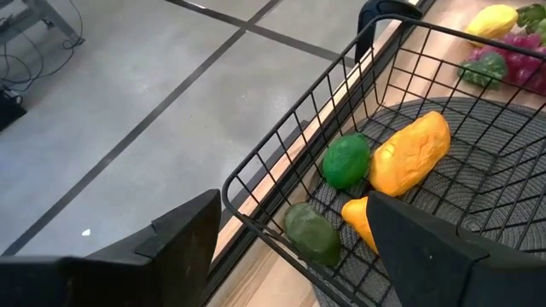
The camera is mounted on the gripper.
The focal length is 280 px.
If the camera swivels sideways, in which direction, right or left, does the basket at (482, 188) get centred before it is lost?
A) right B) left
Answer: A) right
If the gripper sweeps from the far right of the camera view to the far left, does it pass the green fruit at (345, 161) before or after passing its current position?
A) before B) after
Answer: A) before
